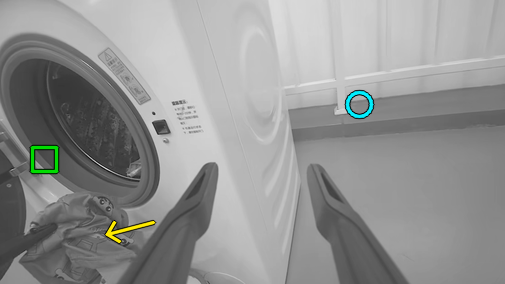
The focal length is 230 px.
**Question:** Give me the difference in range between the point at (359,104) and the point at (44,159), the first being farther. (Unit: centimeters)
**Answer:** About 75.4 cm.

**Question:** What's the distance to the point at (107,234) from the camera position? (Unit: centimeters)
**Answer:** About 36.0 cm.

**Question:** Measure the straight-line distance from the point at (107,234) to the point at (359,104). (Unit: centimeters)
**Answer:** About 124.9 cm.

